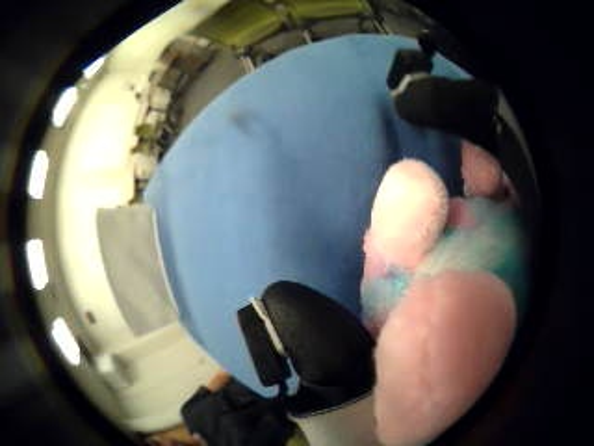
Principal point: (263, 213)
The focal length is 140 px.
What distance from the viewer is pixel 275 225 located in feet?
0.317

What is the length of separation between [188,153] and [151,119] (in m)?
3.163

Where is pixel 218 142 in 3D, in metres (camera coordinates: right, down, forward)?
(-0.044, -0.069, 0.127)

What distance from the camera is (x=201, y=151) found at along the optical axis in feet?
0.480

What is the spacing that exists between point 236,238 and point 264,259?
0.032 metres

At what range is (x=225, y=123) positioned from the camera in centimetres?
11.7

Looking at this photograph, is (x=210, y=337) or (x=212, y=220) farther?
(x=210, y=337)

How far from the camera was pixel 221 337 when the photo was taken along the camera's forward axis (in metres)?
0.172

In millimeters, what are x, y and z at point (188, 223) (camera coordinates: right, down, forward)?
(-102, 14, 180)

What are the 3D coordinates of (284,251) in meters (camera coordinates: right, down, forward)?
(0.014, 0.026, 0.094)

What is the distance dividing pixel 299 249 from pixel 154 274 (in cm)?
37.8

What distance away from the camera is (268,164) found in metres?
0.095

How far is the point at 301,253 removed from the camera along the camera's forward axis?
0.086m

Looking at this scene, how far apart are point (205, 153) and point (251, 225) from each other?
0.320ft

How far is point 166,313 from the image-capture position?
285 millimetres

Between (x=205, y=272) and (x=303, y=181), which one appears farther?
(x=205, y=272)

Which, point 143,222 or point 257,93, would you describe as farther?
point 143,222

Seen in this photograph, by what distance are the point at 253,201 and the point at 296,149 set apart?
48mm

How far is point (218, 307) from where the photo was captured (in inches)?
6.31

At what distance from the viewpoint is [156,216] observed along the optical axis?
30.0 centimetres

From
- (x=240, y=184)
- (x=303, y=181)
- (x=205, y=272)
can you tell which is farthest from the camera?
(x=205, y=272)

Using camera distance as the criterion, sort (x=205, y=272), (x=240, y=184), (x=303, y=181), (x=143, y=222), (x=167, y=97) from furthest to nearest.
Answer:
(x=167, y=97), (x=143, y=222), (x=205, y=272), (x=240, y=184), (x=303, y=181)

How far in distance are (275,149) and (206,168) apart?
86mm
